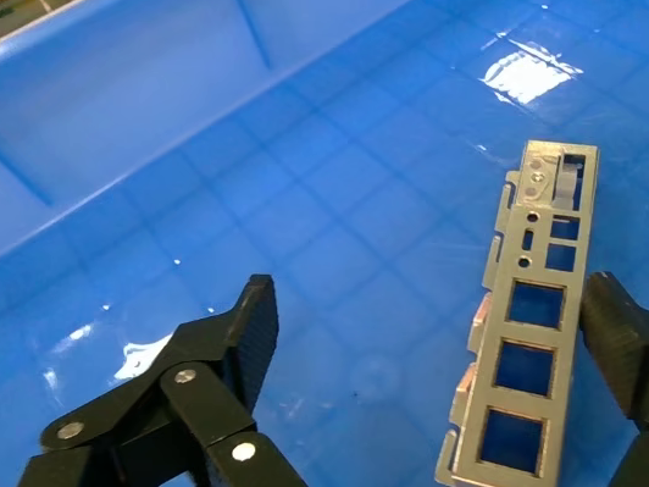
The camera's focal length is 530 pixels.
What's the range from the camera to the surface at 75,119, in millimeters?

240 mm.

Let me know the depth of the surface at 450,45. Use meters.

0.264 m.

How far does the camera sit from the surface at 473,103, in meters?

Estimated at 0.238 m.

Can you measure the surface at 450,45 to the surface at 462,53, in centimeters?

It comes to 0.9 cm.

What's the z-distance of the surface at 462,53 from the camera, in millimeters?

I'd estimate 259 mm.

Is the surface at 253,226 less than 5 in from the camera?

No.

